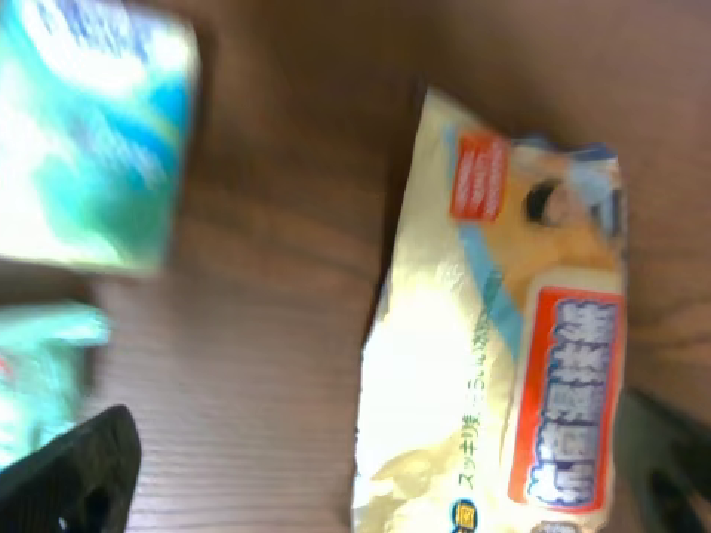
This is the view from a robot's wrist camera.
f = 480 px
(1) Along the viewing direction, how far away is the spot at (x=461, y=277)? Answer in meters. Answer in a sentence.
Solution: The z-distance from the camera to the spot at (x=461, y=277) is 0.168 m.
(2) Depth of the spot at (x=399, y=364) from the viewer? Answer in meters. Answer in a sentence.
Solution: The distance between the lens and the spot at (x=399, y=364) is 0.175 m.
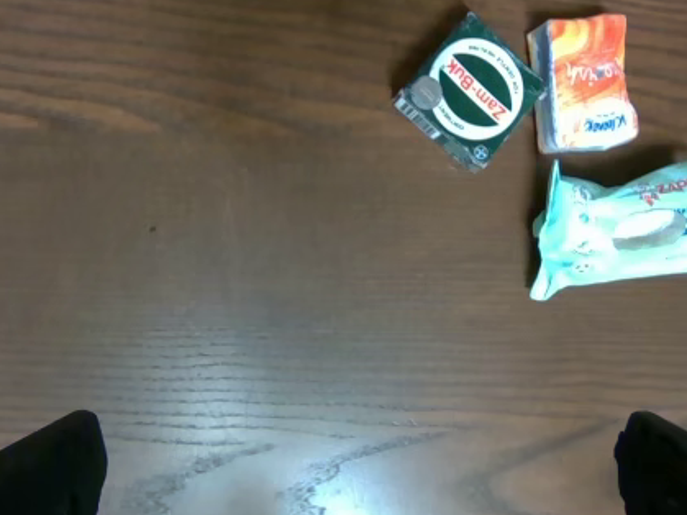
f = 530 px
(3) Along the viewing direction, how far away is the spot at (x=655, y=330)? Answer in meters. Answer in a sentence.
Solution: The z-distance from the camera to the spot at (x=655, y=330) is 0.345 m.
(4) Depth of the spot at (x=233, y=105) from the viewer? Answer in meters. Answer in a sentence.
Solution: The distance between the lens and the spot at (x=233, y=105) is 0.302 m.
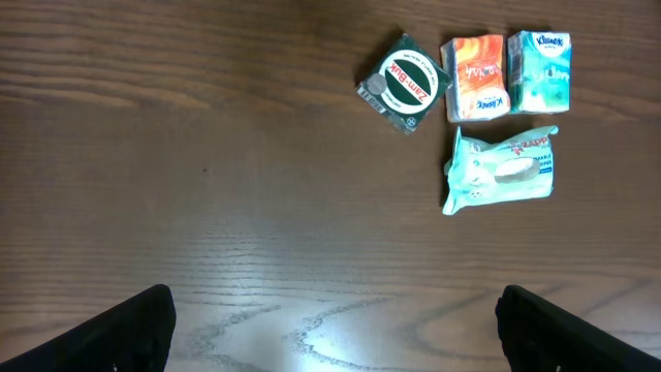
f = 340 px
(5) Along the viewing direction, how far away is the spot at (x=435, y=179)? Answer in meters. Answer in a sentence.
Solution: The z-distance from the camera to the spot at (x=435, y=179) is 0.332 m.
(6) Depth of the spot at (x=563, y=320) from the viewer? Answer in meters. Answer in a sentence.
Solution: The distance between the lens and the spot at (x=563, y=320) is 0.072 m.
